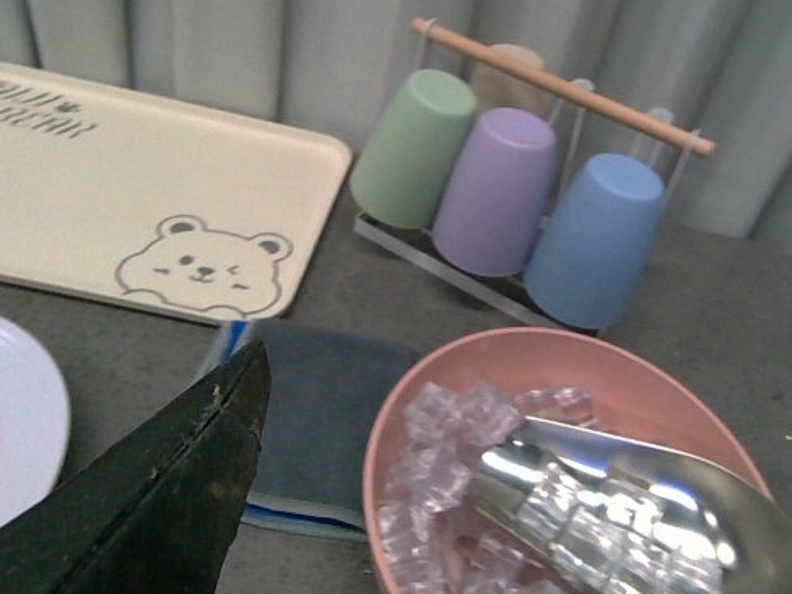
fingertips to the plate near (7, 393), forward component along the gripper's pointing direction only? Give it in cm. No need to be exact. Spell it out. eighteen centimetres
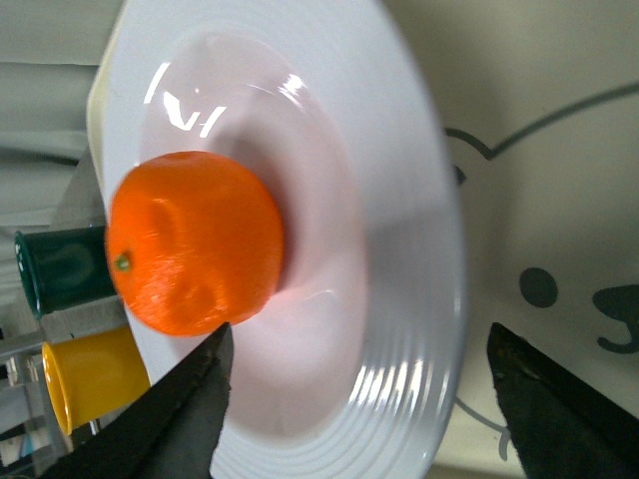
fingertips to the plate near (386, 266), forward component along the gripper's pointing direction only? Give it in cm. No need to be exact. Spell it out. one centimetre
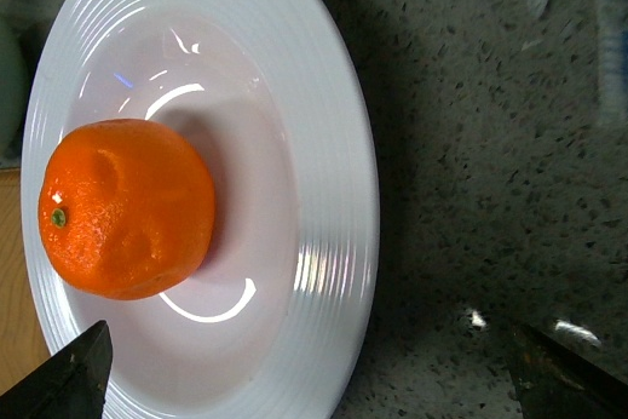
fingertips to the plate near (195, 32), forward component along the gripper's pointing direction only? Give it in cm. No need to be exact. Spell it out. twelve centimetres
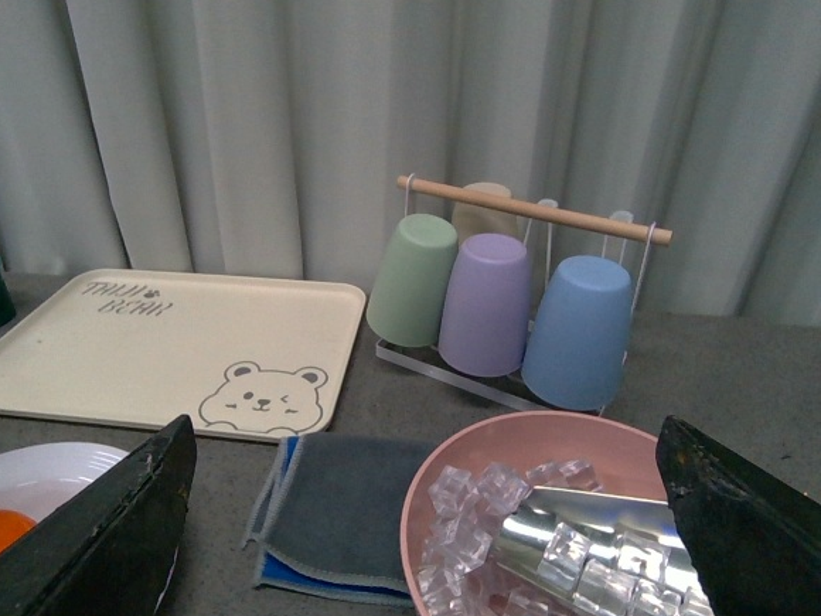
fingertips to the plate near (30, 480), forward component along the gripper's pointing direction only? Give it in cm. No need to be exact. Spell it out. twenty-three centimetres
